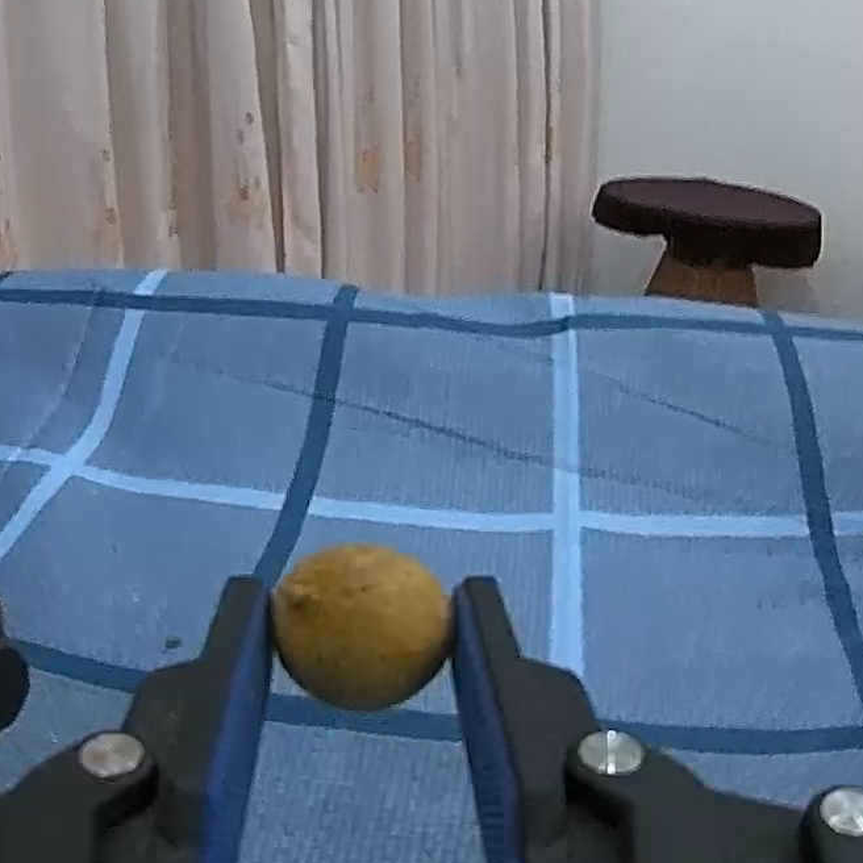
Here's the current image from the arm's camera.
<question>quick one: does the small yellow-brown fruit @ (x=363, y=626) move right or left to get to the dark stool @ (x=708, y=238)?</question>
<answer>right</answer>
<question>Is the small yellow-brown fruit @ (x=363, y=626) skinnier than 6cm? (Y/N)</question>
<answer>Y</answer>
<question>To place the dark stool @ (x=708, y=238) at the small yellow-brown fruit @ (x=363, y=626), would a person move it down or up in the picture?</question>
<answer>down</answer>
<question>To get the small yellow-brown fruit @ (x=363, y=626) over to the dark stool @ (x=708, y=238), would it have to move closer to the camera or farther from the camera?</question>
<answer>farther</answer>
